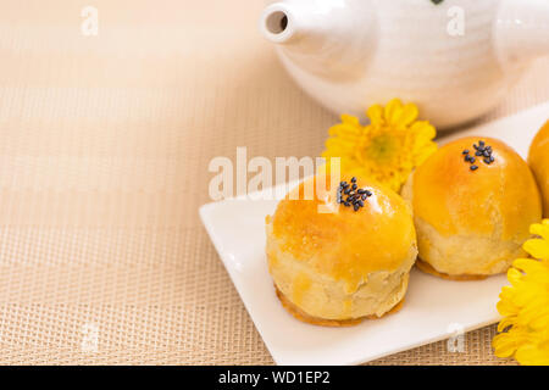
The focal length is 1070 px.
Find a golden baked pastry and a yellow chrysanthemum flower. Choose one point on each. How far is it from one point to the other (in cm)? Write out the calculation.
Golden baked pastry: at (340, 251), depth ≈ 37.8 cm
Yellow chrysanthemum flower: at (382, 144), depth ≈ 43.3 cm
Difference in the image plane ≈ 4.5 cm
Depth difference = 43.3 - 37.8 = 5.5 cm
Distance = √(difference in the image plane² + depth difference²) = √(4.5² + 5.5²) = 7.1 cm
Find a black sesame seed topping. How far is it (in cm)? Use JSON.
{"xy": [351, 195], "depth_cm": 38.6}
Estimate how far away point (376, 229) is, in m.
0.38
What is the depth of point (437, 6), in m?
0.40
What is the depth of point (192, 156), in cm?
46.7
